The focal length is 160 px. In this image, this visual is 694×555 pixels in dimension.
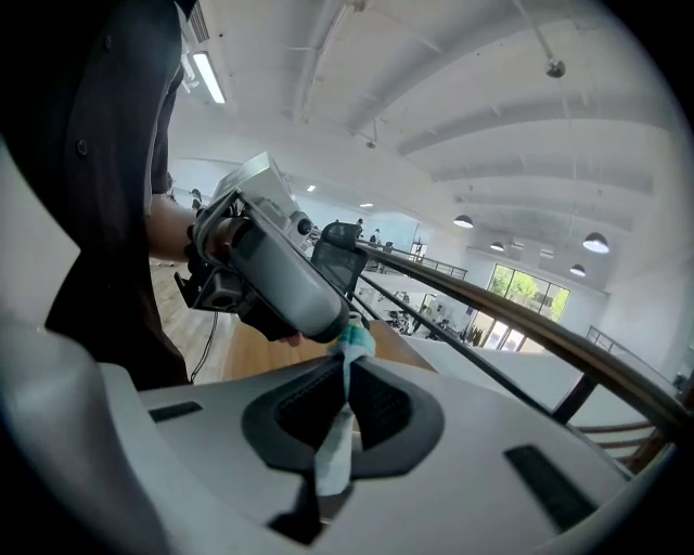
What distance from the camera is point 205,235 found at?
0.091m

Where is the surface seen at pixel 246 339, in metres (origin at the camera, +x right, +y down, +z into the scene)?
(-0.290, 0.192, 0.413)

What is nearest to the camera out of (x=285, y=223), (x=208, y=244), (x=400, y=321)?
(x=208, y=244)

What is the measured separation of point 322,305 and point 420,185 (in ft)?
19.315

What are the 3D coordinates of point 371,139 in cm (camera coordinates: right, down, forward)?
(62.3, -335.3, 335.0)

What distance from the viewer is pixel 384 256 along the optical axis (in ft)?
3.280

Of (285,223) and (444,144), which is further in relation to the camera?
(444,144)

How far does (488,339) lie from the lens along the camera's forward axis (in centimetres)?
564.0

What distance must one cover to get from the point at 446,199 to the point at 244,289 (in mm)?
6704

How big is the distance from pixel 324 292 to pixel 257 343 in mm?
460

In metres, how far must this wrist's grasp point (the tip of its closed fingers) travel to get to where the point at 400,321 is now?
6.620

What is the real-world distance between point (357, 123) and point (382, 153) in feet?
4.315

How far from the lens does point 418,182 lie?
179.33 inches

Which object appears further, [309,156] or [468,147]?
[309,156]

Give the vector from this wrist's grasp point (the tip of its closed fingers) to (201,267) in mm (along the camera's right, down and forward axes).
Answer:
(-112, -59, 1)

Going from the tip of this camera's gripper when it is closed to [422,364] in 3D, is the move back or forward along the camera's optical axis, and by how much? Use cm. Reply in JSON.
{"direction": "forward", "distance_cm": 37.6}

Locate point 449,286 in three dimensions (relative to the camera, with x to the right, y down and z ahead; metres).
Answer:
(0.419, 0.052, 0.598)

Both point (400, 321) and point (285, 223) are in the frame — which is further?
point (400, 321)

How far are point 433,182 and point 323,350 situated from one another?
6087 millimetres

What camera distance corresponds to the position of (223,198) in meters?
0.097

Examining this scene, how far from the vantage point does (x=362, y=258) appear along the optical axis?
0.984 m

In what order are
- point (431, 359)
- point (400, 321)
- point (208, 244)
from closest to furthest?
point (208, 244) < point (431, 359) < point (400, 321)

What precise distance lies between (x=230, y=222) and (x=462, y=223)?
4.926 meters

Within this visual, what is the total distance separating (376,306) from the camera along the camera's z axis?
583.2 centimetres

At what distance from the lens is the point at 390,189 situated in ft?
14.895

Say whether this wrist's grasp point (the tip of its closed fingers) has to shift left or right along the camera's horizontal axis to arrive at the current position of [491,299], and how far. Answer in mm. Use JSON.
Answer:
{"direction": "right", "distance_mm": 499}

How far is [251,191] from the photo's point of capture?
10.5cm
